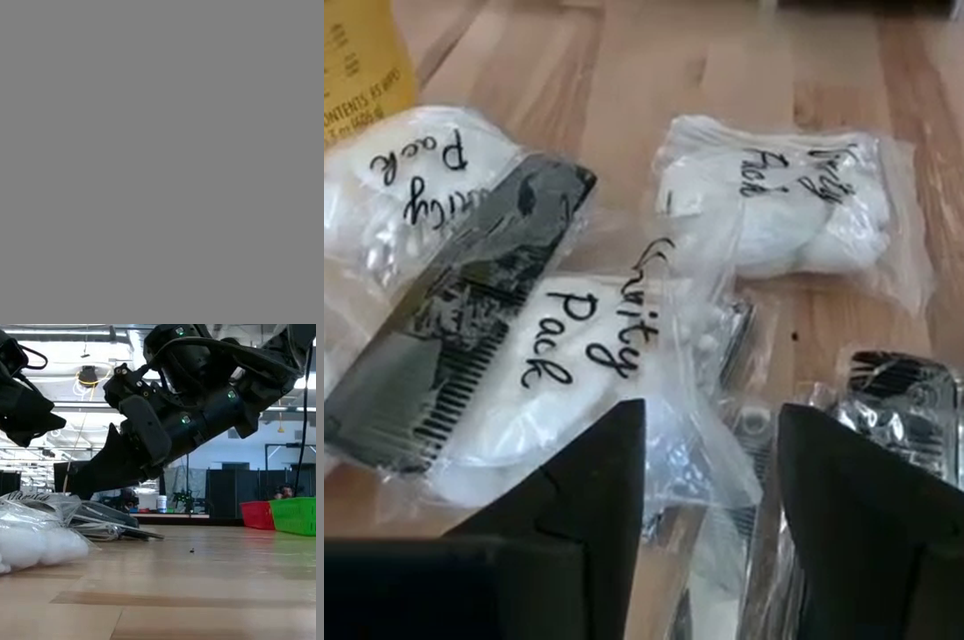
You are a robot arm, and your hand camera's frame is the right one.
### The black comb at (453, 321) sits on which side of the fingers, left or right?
left

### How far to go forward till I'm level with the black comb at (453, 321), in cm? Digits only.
4.2

